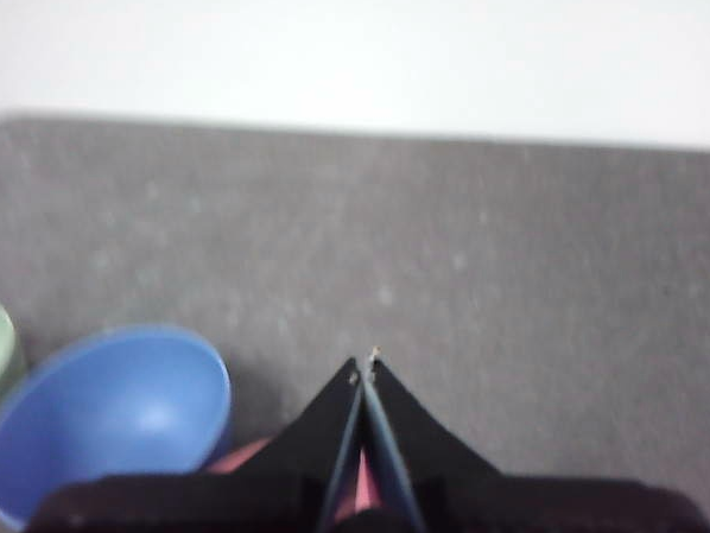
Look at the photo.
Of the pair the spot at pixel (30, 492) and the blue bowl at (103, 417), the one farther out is the blue bowl at (103, 417).
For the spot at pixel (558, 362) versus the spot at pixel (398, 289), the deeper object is the spot at pixel (398, 289).
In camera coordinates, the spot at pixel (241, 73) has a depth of 31 in.
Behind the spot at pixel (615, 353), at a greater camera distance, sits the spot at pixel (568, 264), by 4 in.
